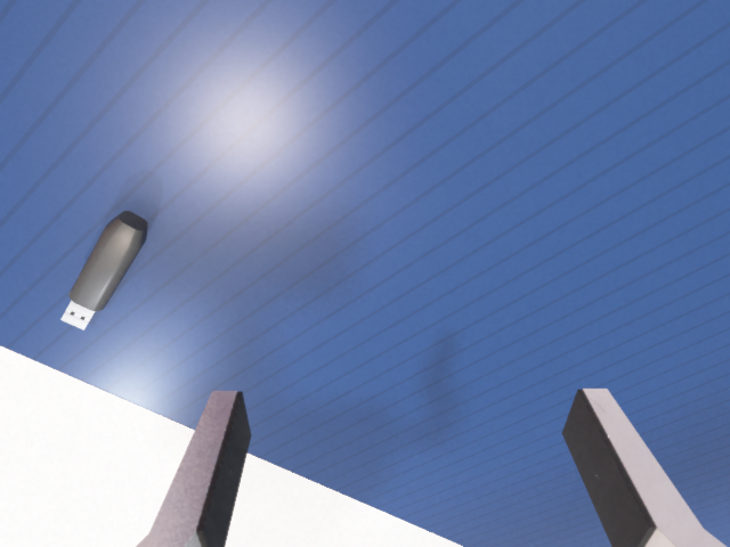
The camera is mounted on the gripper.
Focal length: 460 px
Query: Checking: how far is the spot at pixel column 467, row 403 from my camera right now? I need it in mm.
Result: 207 millimeters.
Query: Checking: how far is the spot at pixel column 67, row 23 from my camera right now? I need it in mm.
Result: 114 millimeters.
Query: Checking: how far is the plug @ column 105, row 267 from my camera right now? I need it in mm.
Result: 146 millimeters.
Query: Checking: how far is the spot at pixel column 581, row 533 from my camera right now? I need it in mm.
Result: 284 millimeters.
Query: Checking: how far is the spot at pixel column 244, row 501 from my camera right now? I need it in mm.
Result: 252 millimeters.
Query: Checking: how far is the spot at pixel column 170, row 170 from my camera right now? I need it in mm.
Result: 138 millimeters.
